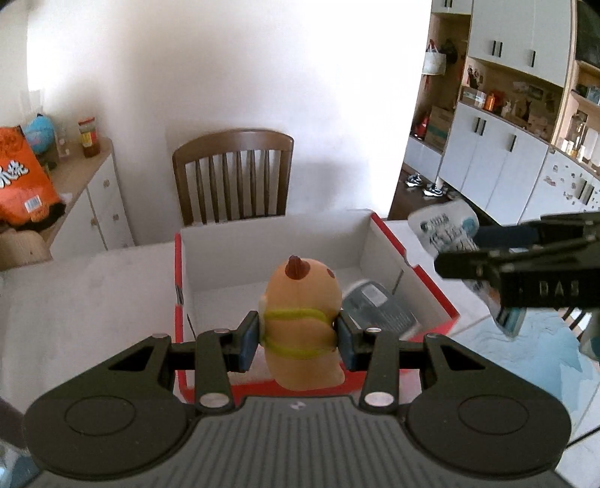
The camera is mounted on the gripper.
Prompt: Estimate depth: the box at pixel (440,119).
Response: approx. 2.223m

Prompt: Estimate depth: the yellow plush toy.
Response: approx. 0.132m

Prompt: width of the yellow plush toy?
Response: approx. 0.036m

